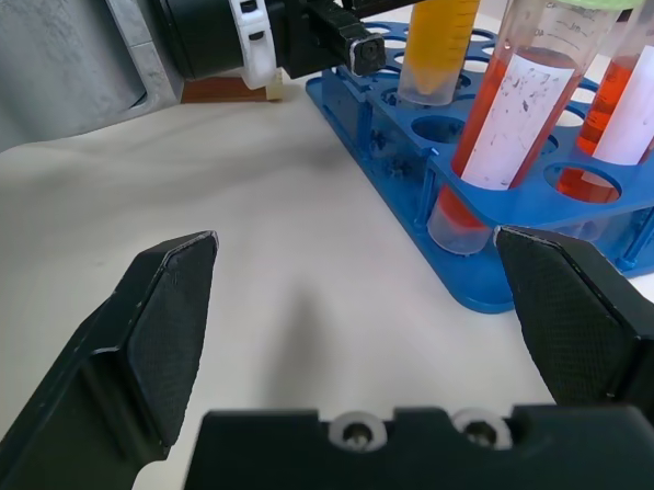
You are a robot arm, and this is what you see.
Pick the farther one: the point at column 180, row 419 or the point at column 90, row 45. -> point at column 90, row 45
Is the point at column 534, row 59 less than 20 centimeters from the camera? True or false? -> True.
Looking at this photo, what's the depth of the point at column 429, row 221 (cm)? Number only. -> 19.4
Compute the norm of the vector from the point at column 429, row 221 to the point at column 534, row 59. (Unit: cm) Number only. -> 8.2
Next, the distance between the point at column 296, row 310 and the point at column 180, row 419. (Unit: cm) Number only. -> 9.8
